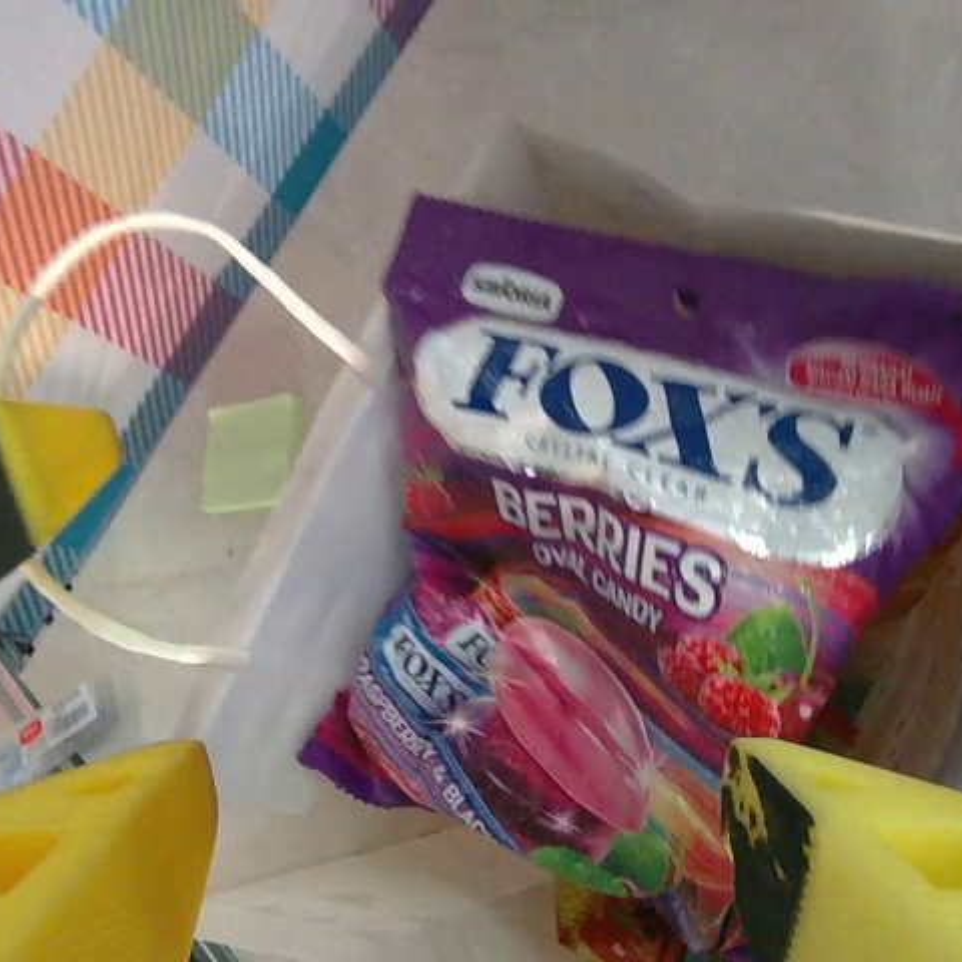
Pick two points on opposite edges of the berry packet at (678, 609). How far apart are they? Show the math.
Actual size ≈ 13.6 cm
Edge pixels: (628, 896), (741, 260)
Size in pixels = √((741 - 628)² + (896 - 260)²) = 646 px
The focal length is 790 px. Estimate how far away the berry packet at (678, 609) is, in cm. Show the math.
Depth = focal length × actual size / size in pixels = 790 × 13.6 / 646 = 16.6 cm
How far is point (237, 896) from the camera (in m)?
0.190
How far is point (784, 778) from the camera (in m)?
0.078
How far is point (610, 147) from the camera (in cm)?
50.6
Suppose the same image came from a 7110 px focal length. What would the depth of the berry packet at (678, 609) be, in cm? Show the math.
Depth = focal length × actual size / size in pixels = 7110 × 13.6 / 646 = 149.7 cm
